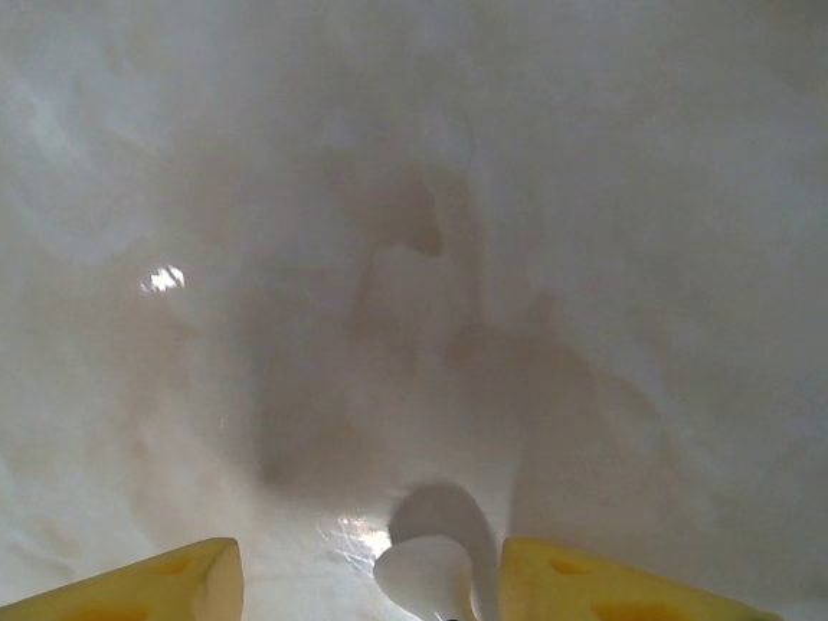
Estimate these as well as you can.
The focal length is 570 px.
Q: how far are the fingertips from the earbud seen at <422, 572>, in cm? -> 1
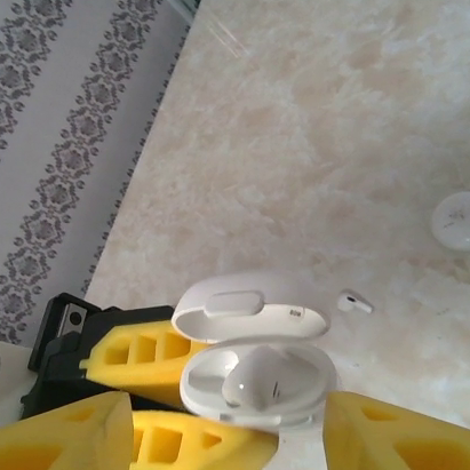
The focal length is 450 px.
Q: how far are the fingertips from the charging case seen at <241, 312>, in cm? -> 3
